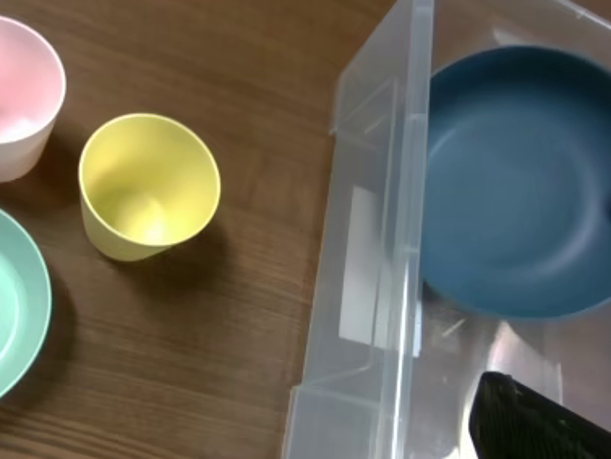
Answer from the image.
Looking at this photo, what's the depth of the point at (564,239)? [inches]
Around 16.6 inches.
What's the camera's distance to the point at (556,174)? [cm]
The point at (556,174) sits about 42.5 centimeters away.
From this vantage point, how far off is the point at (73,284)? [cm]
31.5 centimeters, roughly.
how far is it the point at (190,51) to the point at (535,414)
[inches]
Best guess: 15.1 inches.
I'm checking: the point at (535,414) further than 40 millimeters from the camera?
yep
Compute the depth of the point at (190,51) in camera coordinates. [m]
I'd estimate 0.406 meters.
